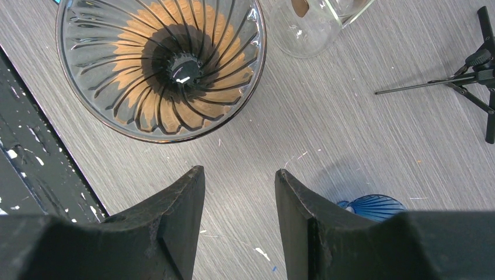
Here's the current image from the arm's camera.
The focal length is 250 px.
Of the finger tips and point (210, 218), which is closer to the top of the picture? The finger tips are nearer the top of the picture than point (210, 218).
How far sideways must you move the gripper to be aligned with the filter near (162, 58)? The side offset from the fingertips to the filter near (162, 58) works out to 6 centimetres left.
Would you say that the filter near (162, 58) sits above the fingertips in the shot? Yes.
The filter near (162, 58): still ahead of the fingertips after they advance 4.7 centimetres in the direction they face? Yes.
